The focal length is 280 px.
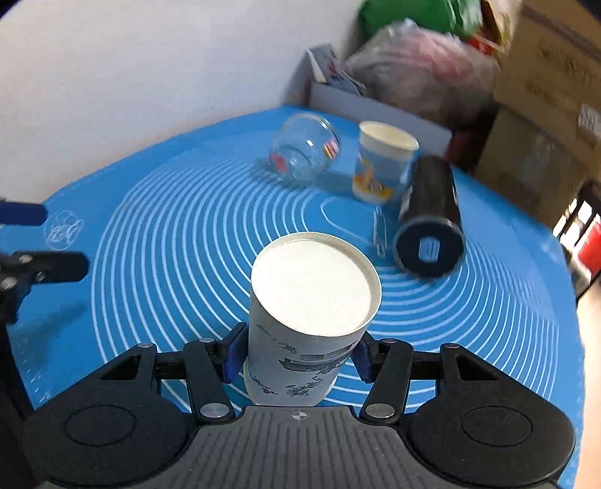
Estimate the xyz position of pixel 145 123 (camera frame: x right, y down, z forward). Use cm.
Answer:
(-24.5, -22.4, 35.4)

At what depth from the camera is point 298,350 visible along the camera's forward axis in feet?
0.31

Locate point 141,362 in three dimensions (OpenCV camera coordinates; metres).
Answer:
(-0.050, 0.031, 0.075)

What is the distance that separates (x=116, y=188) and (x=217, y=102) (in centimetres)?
27.5

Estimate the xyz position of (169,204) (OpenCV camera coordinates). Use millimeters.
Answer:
(-137, -63, 269)

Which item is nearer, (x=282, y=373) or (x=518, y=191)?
(x=282, y=373)

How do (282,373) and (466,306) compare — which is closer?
(282,373)

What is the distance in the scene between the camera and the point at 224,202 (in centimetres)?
28.2

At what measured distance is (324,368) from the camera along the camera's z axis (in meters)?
0.10

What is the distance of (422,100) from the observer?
47.7cm

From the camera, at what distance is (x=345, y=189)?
0.33 metres

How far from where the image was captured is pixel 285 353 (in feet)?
0.32

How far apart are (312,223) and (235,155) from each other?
172mm

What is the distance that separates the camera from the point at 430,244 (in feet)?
0.71

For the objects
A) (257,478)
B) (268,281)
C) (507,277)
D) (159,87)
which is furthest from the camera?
(159,87)

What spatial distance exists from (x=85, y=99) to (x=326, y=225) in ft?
1.22

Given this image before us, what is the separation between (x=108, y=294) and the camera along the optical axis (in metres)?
0.18

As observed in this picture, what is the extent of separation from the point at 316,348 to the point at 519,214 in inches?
20.82

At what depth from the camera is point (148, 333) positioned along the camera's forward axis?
169mm

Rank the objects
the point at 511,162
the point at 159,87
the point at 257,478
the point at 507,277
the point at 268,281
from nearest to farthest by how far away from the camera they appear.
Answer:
the point at 257,478 < the point at 268,281 < the point at 507,277 < the point at 159,87 < the point at 511,162

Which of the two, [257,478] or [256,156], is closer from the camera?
[257,478]

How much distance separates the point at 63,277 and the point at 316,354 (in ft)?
0.46

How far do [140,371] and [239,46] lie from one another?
0.55 m
